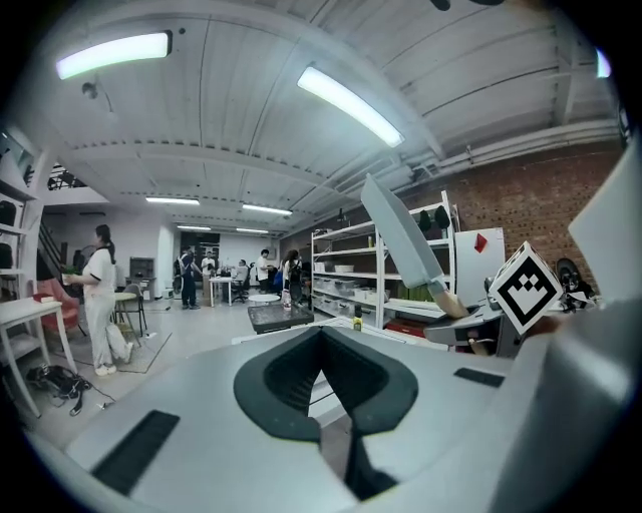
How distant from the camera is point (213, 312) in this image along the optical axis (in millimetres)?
3185

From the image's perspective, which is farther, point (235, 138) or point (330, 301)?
point (330, 301)

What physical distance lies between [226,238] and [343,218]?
14.734 ft

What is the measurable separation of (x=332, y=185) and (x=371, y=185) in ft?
9.59

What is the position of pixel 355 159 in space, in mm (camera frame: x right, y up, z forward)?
(573, 1502, 2131)

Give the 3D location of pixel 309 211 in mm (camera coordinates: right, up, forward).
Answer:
(-325, 1407, 4862)

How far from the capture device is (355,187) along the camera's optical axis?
104.47 inches

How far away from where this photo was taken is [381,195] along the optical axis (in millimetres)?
214

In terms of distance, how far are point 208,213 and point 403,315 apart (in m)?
6.32

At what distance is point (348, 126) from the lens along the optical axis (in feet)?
5.15

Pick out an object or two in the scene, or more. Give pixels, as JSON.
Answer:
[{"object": "pan", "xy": [401, 235]}]

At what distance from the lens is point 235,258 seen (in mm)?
5279

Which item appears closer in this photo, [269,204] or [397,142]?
[397,142]

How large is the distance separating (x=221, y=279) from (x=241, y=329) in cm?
204.3

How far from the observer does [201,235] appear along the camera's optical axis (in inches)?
202.16

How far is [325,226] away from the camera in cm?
450.8

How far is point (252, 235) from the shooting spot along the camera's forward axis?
18.552 feet

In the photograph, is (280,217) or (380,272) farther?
(280,217)
